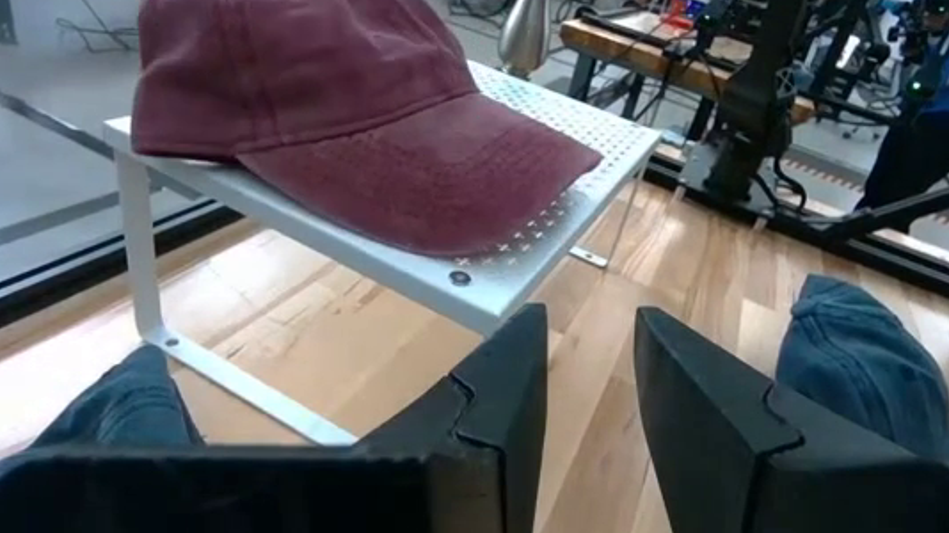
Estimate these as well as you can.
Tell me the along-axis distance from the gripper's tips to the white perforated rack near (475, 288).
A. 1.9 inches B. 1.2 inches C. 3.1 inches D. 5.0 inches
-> D.
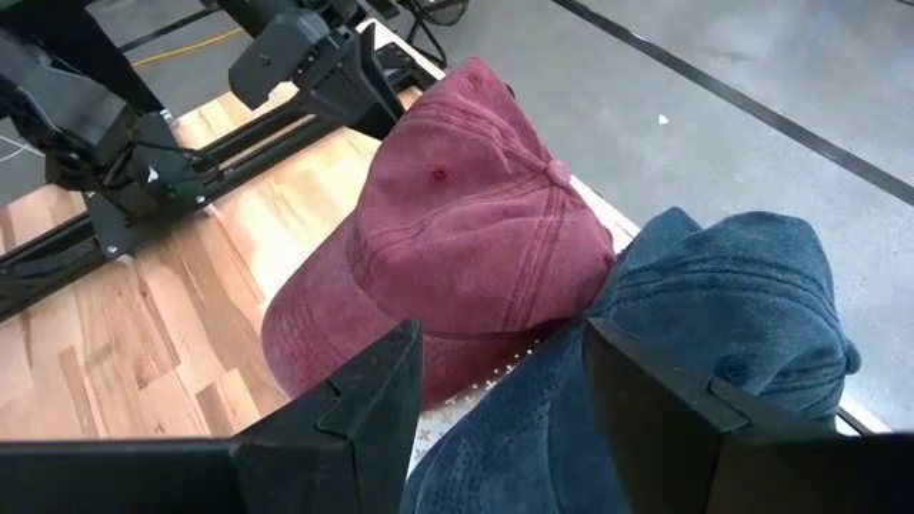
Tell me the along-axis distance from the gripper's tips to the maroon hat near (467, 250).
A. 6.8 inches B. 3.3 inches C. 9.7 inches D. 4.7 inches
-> D.
